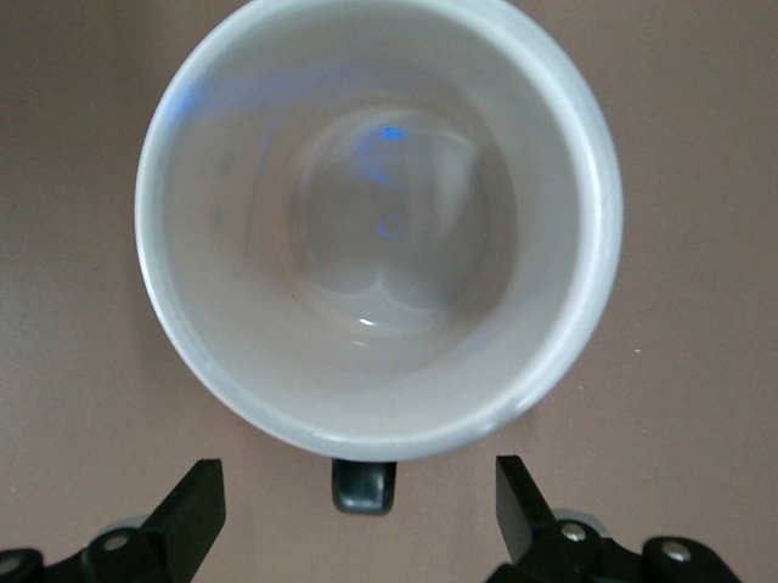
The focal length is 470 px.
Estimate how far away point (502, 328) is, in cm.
12.3
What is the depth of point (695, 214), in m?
0.17
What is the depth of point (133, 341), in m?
0.19
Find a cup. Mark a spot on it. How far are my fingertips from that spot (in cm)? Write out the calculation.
Where the fingertips would meet: pixel (360, 464), depth ≈ 16.4 cm
Cup: pixel (379, 193), depth ≈ 17.4 cm
Forward = object depth − fingertip depth = 17.4 − 16.4 = 1.0 cm
Right of the fingertips ≈ 0.6 cm
Down from the fingertips ≈ -9.7 cm
Straight-line distance = √(forward² + right² + down²) = √(1.0² + 0.6² + (-9.7)²) = 9.8 cm
